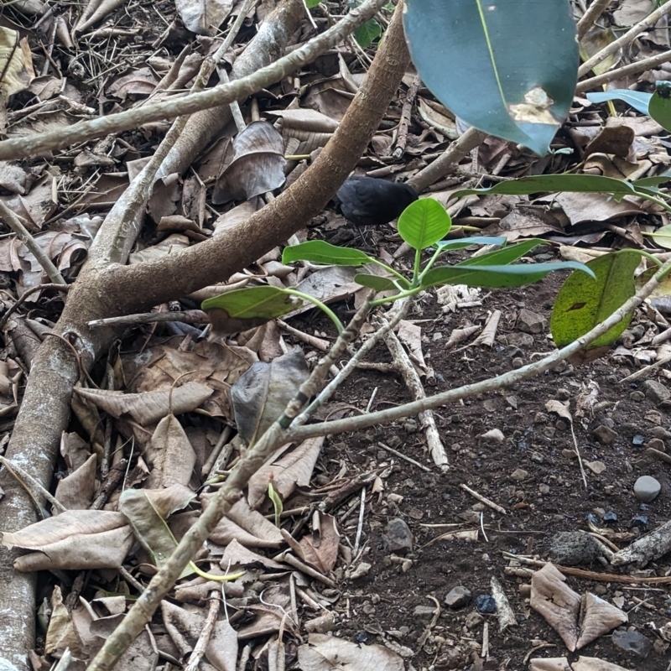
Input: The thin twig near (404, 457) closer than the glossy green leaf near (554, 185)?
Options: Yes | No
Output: No
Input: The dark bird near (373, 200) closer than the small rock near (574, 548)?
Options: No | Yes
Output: No
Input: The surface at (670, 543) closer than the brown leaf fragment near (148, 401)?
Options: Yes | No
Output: Yes
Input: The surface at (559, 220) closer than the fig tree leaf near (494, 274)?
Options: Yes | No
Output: No
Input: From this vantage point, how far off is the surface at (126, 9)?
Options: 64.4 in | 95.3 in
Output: 64.4 in
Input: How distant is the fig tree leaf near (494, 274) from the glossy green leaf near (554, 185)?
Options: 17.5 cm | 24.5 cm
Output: 17.5 cm
